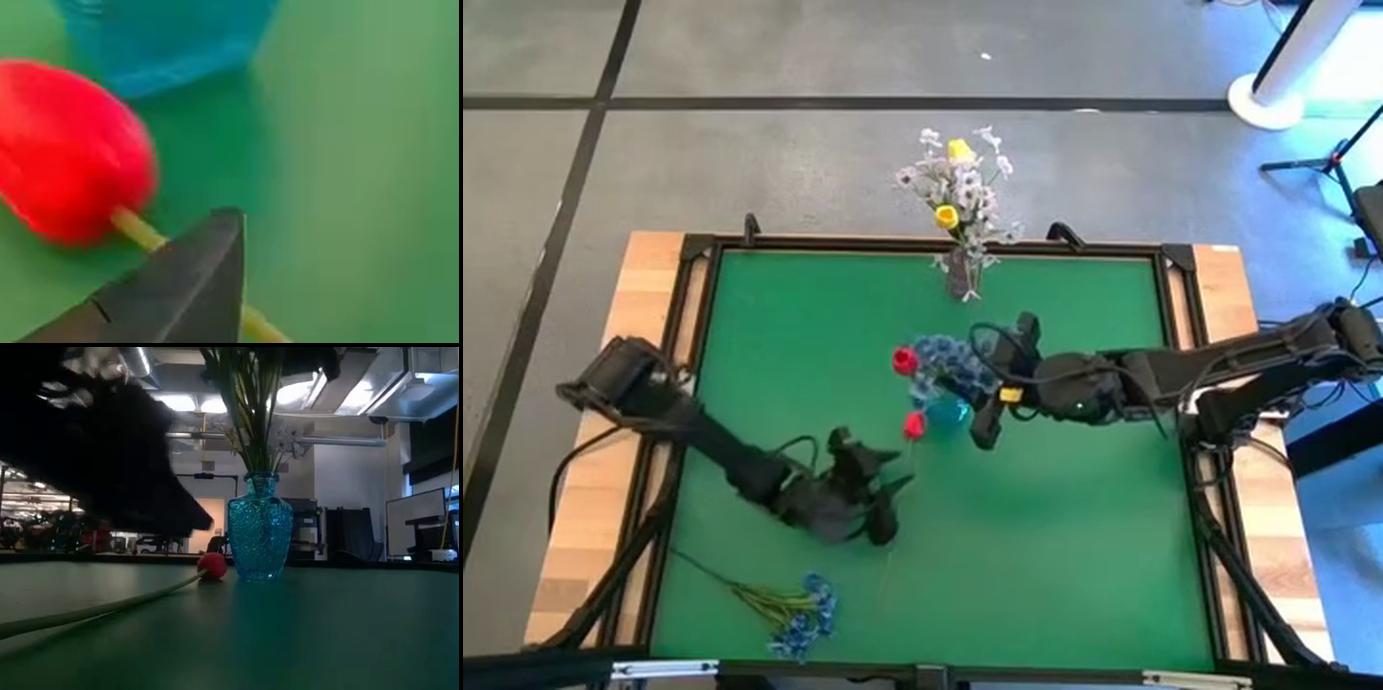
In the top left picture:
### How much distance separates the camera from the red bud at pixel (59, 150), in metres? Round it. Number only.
0.18

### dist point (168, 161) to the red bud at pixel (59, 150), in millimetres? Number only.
39

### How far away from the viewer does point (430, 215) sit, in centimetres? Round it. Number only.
20

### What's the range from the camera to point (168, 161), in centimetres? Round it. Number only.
21

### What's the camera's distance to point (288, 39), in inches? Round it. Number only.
10

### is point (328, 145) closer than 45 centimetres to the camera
Yes

